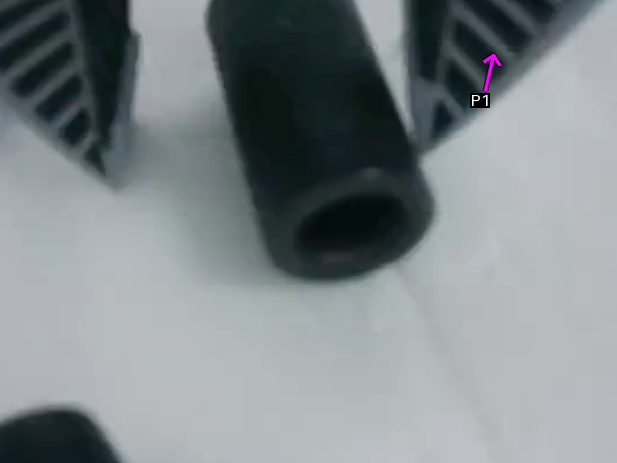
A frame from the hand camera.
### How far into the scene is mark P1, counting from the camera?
7.6 centimetres

